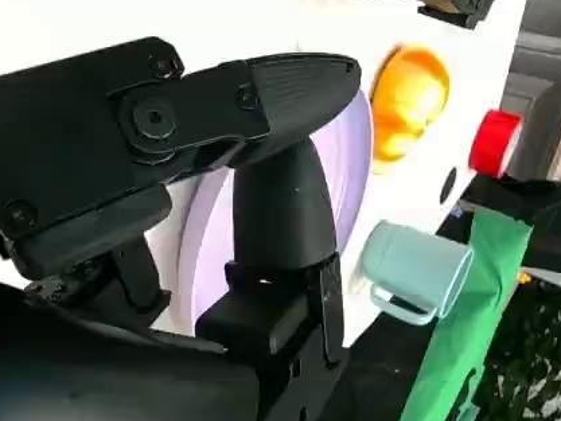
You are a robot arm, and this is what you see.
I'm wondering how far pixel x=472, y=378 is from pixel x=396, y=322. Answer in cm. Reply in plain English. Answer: The distance is about 36.9 centimeters.
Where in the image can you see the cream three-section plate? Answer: I can't find the cream three-section plate in this picture.
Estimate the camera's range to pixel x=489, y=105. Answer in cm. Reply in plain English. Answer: It's 80.4 centimeters away.
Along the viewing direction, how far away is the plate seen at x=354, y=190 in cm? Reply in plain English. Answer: The plate seen at x=354, y=190 sits about 41.0 centimeters away.
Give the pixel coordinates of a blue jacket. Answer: I don't see the blue jacket anywhere in the frame.
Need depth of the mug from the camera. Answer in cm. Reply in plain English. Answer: Estimated at 52.9 centimeters.
